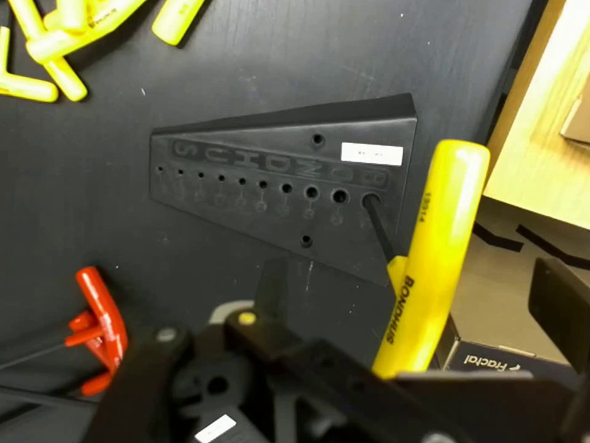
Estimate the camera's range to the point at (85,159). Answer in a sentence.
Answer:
Its depth is about 36.8 centimeters.
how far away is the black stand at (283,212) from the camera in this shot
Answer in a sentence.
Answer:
Its depth is about 34.1 centimeters.
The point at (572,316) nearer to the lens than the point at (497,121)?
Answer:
yes
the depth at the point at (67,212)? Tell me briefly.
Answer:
Approximately 38.2 centimeters.
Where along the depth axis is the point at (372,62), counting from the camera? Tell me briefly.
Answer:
34.0 centimeters, roughly.
